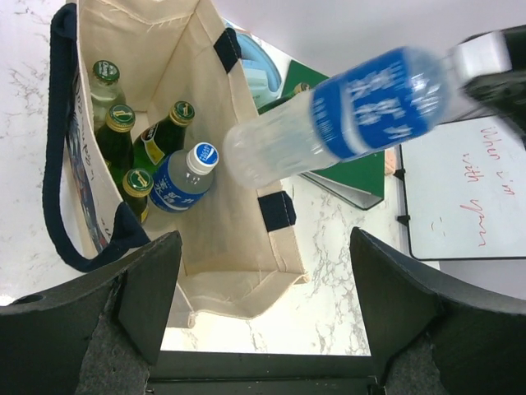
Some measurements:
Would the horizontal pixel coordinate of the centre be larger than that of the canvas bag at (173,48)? yes
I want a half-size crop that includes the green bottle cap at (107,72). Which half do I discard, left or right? right
